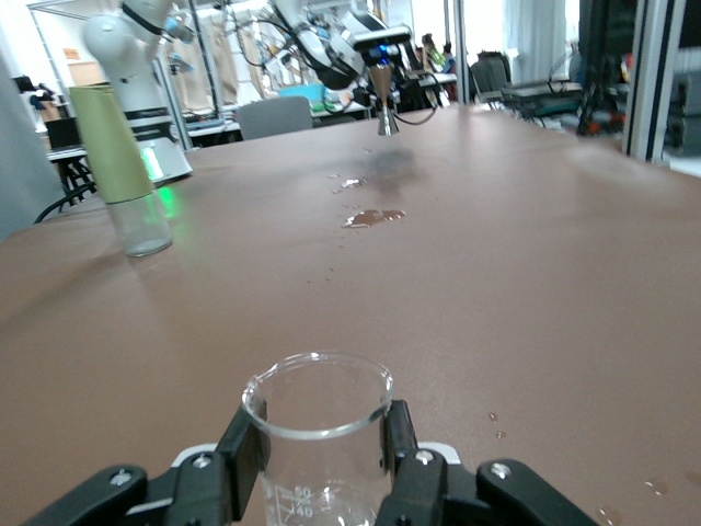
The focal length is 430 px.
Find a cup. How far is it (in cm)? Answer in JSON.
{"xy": [318, 406], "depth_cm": 16.3}
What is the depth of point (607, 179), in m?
0.601
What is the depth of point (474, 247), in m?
0.471
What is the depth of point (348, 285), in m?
0.436
